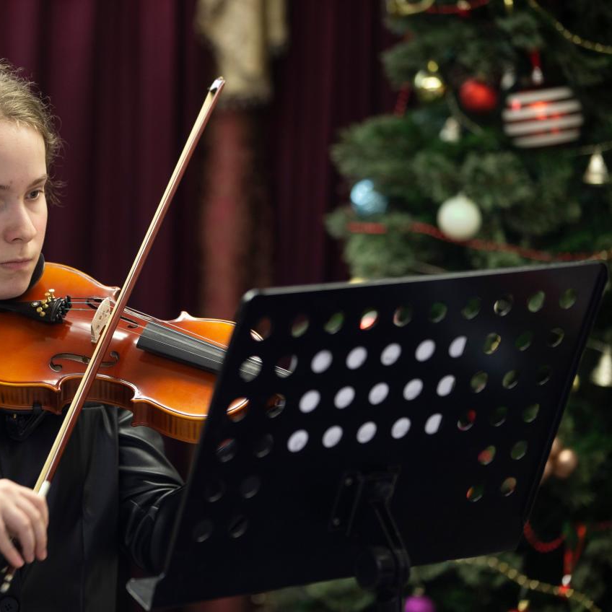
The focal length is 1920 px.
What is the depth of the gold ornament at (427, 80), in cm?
430.5
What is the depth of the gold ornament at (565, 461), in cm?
403.9
